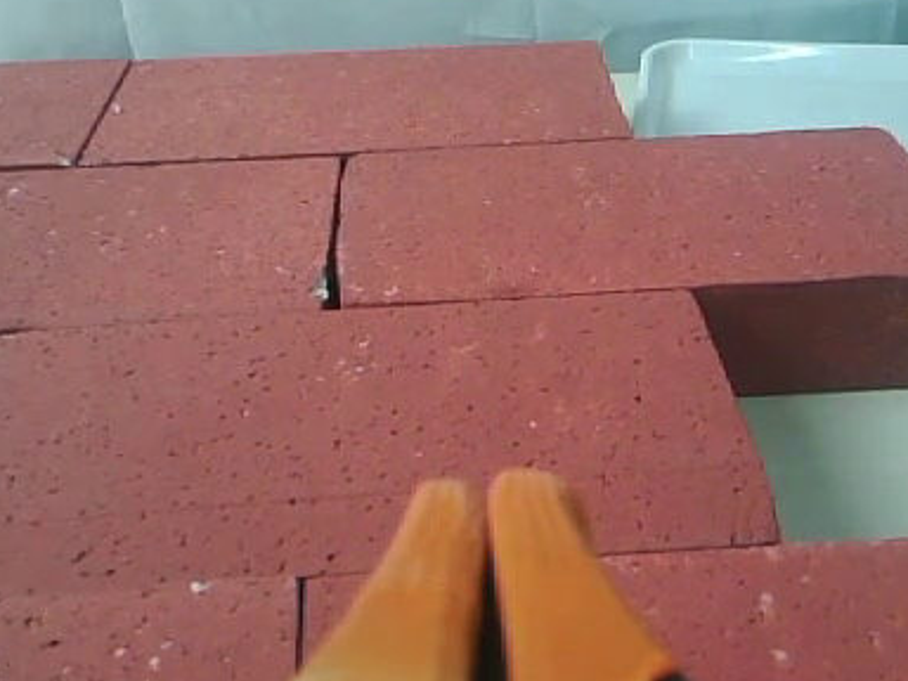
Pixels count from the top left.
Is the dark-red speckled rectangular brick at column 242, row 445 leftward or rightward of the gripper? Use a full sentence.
Horizontally, the dark-red speckled rectangular brick at column 242, row 445 is offset from the gripper to the left.
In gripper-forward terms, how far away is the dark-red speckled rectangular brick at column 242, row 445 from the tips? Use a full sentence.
The forward distance from the fingertips along the approach axis to the dark-red speckled rectangular brick at column 242, row 445 is 0.196 m.
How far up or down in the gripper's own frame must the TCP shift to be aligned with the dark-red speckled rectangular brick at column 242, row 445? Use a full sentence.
The up/down move of the end effector in its own frame that lines it up with the dark-red speckled rectangular brick at column 242, row 445 is 0.097 m down.
